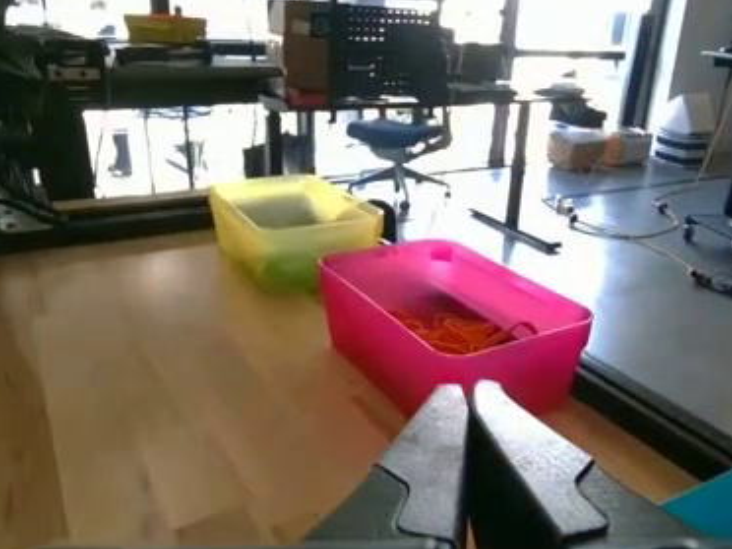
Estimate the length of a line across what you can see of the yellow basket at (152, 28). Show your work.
True size ≈ 16.1 cm
Edge pixels: (128, 28), (204, 32)
Apparent size = √((204 − 128)² + (32 − 28)²) = 76 px
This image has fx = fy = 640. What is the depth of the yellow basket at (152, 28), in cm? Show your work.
Depth = focal length × true size / apparent size = 640 × 16.1 / 76 = 135.6 cm
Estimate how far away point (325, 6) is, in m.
2.28
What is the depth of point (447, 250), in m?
0.55
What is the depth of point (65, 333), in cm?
50.2
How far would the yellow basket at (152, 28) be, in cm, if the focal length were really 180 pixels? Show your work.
Depth = focal length × true size / apparent size = 180 × 16.1 / 76 = 38.1 cm
